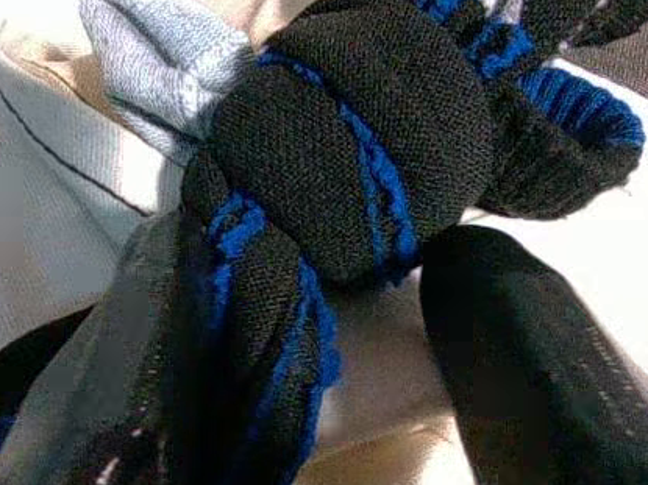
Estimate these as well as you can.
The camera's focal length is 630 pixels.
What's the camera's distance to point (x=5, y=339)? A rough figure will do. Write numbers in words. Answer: Ten centimetres
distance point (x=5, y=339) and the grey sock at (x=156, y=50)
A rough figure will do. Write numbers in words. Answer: Five centimetres
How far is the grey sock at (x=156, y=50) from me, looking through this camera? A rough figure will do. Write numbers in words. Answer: Eleven centimetres
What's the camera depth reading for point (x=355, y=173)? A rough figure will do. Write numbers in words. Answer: Nine centimetres
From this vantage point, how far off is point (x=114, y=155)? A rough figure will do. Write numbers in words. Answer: Eleven centimetres
